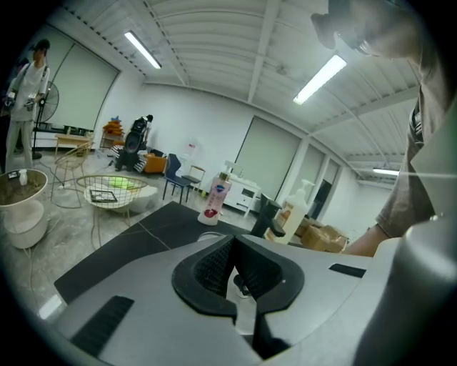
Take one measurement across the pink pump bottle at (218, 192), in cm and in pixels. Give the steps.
True size ≈ 20.8 cm
Opposite edges: (205, 224), (226, 173)
Size in pixels = √((226 - 205)² + (224 - 173)²) = 55 px
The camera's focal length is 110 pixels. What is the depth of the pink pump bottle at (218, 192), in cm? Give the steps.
Distance from the camera = focal length × true size / size in pixels = 110 × 20.8 / 55 = 41.6 cm
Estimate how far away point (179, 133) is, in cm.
276.6
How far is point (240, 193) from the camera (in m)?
2.446
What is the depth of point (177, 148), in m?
2.818
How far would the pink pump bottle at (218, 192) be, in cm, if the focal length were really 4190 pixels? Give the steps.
Distance from the camera = focal length × true size / size in pixels = 4190 × 20.8 / 55 = 1584.6 cm
